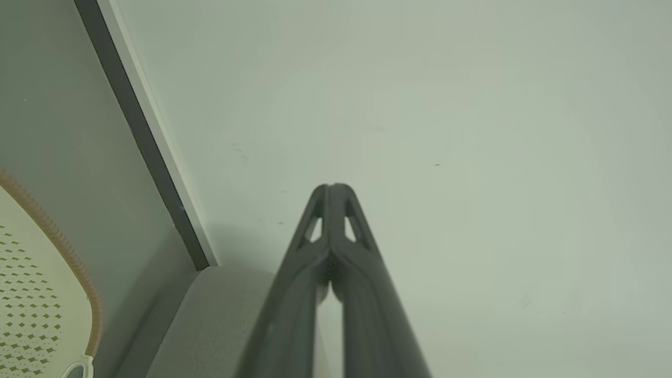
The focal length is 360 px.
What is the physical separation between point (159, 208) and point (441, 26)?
70.8cm

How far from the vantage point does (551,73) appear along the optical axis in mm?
579

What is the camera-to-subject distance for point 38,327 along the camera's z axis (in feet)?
1.44

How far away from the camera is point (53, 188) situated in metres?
0.58

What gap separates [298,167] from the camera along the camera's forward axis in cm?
72.6

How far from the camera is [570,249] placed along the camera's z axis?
0.73 meters

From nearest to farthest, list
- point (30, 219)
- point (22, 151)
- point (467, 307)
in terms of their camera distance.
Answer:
point (30, 219) < point (22, 151) < point (467, 307)

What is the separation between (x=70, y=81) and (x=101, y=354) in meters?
0.49

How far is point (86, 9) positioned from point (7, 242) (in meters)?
0.43

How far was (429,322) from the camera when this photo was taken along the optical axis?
904 millimetres

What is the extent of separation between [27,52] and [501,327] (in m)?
1.10

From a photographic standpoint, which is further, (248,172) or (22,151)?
(248,172)

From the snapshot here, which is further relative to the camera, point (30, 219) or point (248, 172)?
point (248, 172)

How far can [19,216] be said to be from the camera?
1.196 ft

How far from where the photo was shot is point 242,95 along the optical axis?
25.91 inches

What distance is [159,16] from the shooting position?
1.959 ft

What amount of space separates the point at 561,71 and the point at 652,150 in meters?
0.23

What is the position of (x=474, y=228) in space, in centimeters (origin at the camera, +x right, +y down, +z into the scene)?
(29.2, 8.3, 75.5)

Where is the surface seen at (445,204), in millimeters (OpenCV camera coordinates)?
(225, 31, 733)

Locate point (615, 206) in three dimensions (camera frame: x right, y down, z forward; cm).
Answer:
(53.6, 3.4, 68.0)

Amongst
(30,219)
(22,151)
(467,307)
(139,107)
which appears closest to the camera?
(30,219)

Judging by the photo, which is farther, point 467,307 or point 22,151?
point 467,307

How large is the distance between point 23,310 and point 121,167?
0.36m
